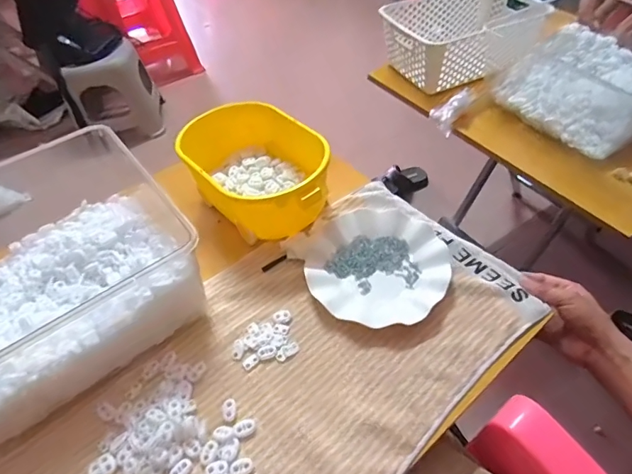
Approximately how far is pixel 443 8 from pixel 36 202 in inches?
58.05

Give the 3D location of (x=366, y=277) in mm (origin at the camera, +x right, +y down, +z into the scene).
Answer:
(67, 53, 558)

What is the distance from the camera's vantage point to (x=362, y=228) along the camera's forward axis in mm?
599

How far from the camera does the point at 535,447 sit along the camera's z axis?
413 millimetres

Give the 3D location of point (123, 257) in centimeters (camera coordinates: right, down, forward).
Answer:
(-23.7, 2.6, 54.7)

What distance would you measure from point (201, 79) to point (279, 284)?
157.3 centimetres

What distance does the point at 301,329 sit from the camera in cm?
51.7

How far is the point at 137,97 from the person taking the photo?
1633 millimetres

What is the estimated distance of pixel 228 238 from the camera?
67.6cm

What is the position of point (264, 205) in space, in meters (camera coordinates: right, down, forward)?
(-0.064, -0.040, 0.548)

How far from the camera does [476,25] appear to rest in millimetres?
963

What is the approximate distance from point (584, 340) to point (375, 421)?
0.270m

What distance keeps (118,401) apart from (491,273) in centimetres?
47.1

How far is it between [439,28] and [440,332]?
2.480 feet

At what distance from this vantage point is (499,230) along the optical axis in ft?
4.961

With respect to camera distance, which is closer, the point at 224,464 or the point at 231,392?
the point at 224,464

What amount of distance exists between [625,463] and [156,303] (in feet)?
3.152

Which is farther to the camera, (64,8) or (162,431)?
(64,8)

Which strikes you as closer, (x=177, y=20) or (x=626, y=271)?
(x=626, y=271)

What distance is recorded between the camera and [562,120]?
726 millimetres

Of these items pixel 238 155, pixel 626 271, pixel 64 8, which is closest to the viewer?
pixel 238 155

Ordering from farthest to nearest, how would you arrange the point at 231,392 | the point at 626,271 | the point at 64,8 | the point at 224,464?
the point at 64,8
the point at 626,271
the point at 231,392
the point at 224,464

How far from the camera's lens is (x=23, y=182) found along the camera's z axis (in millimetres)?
1549
